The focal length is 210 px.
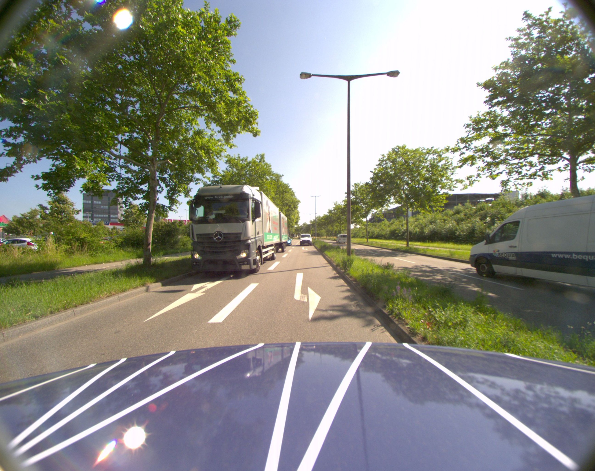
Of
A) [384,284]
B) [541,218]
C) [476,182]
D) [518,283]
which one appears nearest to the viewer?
[384,284]

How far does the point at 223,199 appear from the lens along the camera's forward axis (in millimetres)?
8067

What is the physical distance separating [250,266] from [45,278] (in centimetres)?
919

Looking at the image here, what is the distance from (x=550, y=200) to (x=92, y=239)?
4194cm

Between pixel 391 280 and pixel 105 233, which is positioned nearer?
pixel 391 280

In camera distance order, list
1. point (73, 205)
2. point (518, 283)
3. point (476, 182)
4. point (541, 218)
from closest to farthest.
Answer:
point (541, 218) → point (518, 283) → point (476, 182) → point (73, 205)

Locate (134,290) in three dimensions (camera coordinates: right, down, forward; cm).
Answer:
(-470, 150, 598)

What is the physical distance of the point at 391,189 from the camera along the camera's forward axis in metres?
21.2

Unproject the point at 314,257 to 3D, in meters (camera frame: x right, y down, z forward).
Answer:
(1.24, 1.49, 15.93)

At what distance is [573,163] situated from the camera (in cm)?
898

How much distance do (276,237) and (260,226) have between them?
488 centimetres

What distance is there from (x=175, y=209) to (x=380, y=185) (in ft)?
71.8

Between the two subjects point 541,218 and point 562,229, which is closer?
point 562,229

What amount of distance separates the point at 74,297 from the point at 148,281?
1.89 metres

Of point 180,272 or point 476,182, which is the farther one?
point 476,182

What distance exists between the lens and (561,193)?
70.0 ft

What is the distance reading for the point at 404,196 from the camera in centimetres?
2438

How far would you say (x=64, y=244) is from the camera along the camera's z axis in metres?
12.5

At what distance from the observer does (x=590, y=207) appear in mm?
5164

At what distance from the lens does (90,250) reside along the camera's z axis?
13.9m

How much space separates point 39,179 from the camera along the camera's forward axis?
23.5 ft

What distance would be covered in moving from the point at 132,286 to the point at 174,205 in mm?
6081

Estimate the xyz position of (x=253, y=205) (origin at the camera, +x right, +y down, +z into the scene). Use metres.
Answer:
(-1.79, -1.30, 8.37)
